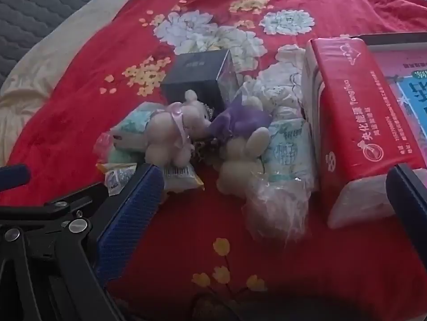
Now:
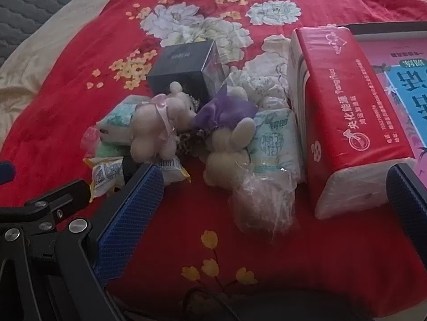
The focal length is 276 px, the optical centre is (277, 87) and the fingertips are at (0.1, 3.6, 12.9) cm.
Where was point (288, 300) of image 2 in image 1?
[298, 308]
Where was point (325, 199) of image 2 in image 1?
[338, 208]
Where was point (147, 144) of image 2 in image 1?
[161, 151]
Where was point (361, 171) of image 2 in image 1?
[374, 181]
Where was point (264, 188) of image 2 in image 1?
[278, 197]
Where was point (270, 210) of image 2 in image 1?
[284, 219]
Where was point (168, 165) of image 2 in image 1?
[182, 172]
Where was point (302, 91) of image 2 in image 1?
[316, 101]
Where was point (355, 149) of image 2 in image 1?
[369, 159]
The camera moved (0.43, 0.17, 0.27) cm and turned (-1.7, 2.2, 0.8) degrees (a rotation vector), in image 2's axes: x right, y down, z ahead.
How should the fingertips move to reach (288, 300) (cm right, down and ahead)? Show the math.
In image 1: (298, 308)
Lens distortion: too large to triangulate
Depth ≈ 17.7 cm
Right of the camera ≈ 0.9 cm
Down from the camera ≈ 17.5 cm
From the fingertips = (right, down, depth) − fingertips = (0.9, 17.5, 17.7) − (0.1, 3.6, 12.9) = (0.8, 13.9, 4.8) cm
Between the fingers? no
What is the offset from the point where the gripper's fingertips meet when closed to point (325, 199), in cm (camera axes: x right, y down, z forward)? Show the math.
In image 1: (338, 208)
Lens distortion: too large to triangulate
Depth ≈ 20.1 cm
Right of the camera ≈ 3.8 cm
Down from the camera ≈ 8.7 cm
From the fingertips = (right, down, depth) − fingertips = (3.8, 8.7, 20.1) − (0.1, 3.6, 12.9) = (3.7, 5.1, 7.2) cm
Between the fingers? no
